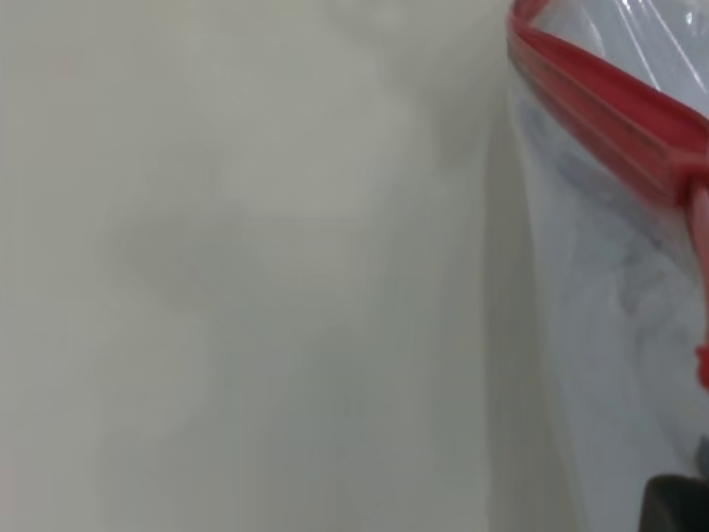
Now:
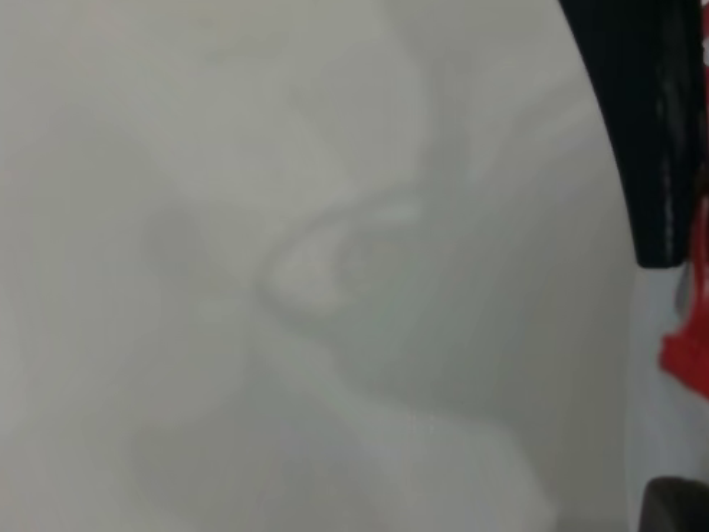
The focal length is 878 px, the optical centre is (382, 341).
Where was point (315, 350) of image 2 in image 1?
[280, 208]
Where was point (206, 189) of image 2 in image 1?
[183, 61]
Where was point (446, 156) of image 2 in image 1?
[414, 43]
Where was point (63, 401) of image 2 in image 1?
[36, 244]
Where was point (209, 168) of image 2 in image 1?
[187, 43]
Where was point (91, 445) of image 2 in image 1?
[61, 282]
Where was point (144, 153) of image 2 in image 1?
[125, 26]
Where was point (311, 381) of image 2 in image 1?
[275, 235]
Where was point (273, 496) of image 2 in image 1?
[234, 333]
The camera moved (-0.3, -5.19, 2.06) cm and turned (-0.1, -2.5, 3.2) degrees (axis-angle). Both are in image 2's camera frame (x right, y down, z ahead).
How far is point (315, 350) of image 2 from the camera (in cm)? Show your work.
Match in image 1: (280, 208)
Lens distortion: small
With the camera's turn undone = (280, 208) rotated by (0.1, 2.5, -3.2) degrees = (311, 212)
Parallax in y = 212 - 350 = -138 px
Pixels from centre = 212 - 341 = -129 px
Depth = (focal length * move down - pixels from centre * move ahead) / parallax = (878 * (-5.19) - (-129) * 2.06) / (-138) = (-4556.82 - (-265.74)) / (-138) = -4291.08 / (-138) = 31.1 cm
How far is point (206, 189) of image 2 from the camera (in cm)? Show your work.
Match in image 1: (183, 61)
Lens distortion: small
With the camera's turn undone = (183, 61) rotated by (0.1, 2.5, -3.2) degrees = (208, 72)
Parallax in y = 72 - 189 = -117 px
Pixels from centre = 72 - 341 = -269 px
Depth = (focal length * move down - pixels from centre * move ahead) / parallax = (878 * (-5.19) - (-269) * 2.06) / (-117) = (-4556.82 - (-554.14)) / (-117) = -4002.68 / (-117) = 34.2 cm
